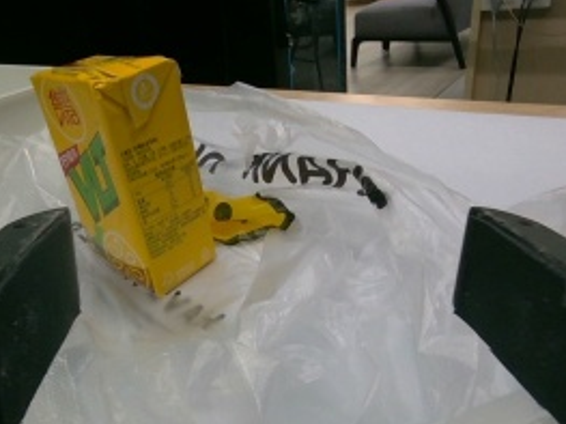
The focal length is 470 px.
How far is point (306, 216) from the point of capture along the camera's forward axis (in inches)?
10.49

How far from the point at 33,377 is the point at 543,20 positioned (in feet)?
5.113

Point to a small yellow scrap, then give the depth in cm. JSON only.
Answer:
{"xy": [248, 216], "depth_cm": 26.9}

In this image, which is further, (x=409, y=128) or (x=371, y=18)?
(x=371, y=18)

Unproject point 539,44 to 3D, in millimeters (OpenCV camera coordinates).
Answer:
(706, -465, 1364)

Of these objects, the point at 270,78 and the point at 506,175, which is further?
the point at 270,78

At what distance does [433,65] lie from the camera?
3.163 metres

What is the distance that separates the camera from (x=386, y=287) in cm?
20.7

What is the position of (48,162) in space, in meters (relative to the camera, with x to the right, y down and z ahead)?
(-0.154, -0.032, 0.293)

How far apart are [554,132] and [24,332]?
0.376m

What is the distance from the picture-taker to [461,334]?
0.565 ft

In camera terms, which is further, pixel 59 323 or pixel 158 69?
pixel 158 69

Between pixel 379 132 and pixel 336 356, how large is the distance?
0.258 metres

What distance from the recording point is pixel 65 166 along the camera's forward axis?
231 mm

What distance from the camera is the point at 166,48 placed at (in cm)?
108.2

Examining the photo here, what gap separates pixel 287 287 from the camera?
0.214 metres

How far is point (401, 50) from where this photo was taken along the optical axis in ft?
12.026

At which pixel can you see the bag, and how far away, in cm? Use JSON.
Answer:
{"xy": [302, 326], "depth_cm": 18.6}

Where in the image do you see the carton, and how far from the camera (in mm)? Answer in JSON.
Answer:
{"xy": [132, 168], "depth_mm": 197}

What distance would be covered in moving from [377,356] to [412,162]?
19.4cm
